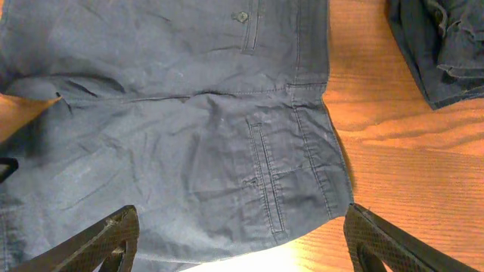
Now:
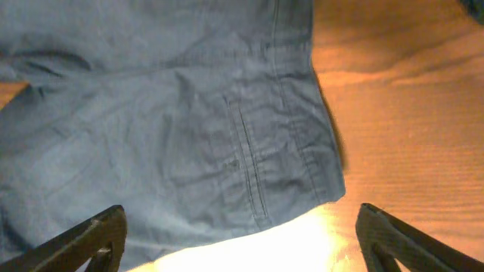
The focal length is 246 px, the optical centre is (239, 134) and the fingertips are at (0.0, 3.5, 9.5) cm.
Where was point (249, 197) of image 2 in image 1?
[267, 212]
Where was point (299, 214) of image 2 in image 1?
[313, 228]
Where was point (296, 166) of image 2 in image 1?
[310, 184]
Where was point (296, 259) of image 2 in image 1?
out of view
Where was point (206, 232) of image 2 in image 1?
[225, 245]
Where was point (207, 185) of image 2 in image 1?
[228, 200]
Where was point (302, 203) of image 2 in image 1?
[316, 217]
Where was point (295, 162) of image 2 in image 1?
[309, 180]
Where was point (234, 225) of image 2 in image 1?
[252, 238]
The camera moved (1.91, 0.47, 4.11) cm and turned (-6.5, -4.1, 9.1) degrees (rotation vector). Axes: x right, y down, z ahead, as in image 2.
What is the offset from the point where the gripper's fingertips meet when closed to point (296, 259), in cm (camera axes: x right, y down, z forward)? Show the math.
Same point in image 1: out of view, so can't triangulate
Estimated depth ~ 29.6 cm
Right of the camera = (x - centre x) * depth / focal length = (296 - 239) * 29.6 / 246 = 6.9 cm
Down from the camera = (y - centre y) * depth / focal length = (259 - 134) * 29.6 / 246 = 15.0 cm
Offset = (right, down, depth) - fingertips = (6.9, 15.0, 29.6) - (0.0, 3.5, 9.5) = (6.9, 11.5, 20.1) cm
Between the fingers? no
